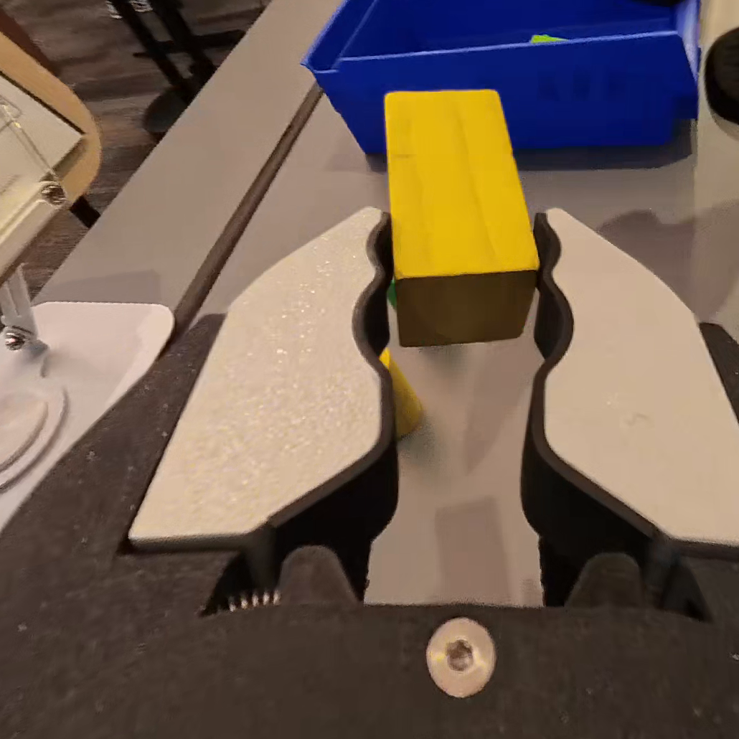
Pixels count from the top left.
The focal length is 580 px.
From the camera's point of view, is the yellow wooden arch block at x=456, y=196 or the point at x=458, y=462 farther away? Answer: The point at x=458, y=462.
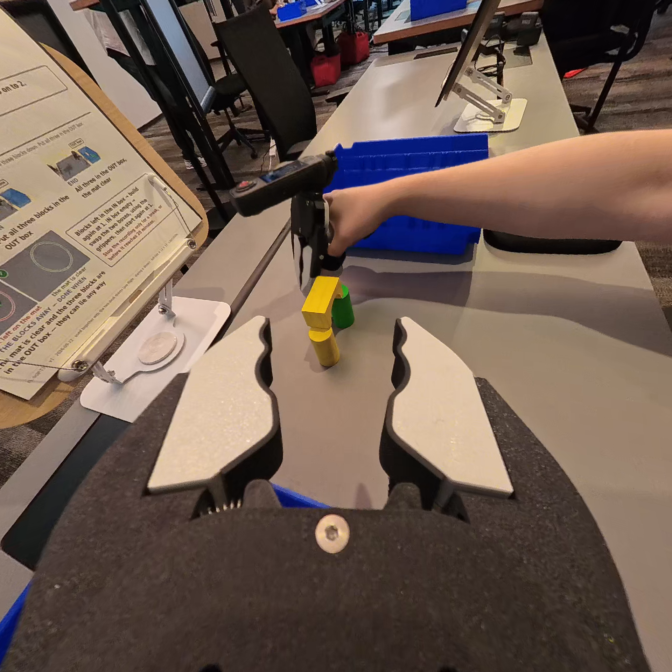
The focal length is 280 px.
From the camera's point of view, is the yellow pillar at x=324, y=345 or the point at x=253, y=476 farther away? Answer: The yellow pillar at x=324, y=345.
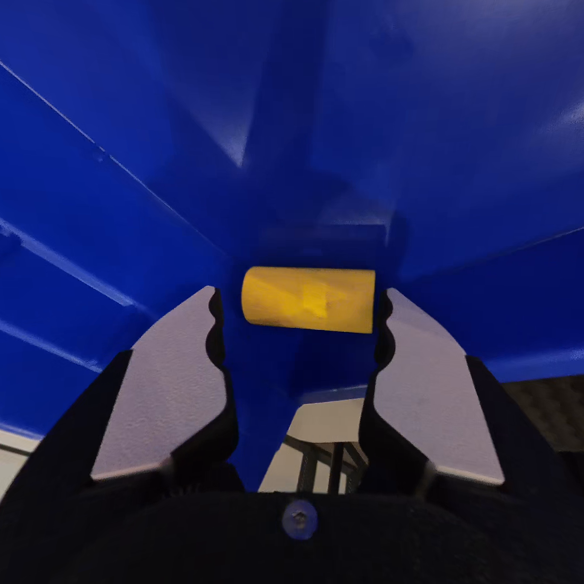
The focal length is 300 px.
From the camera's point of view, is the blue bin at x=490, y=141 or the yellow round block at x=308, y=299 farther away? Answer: The yellow round block.
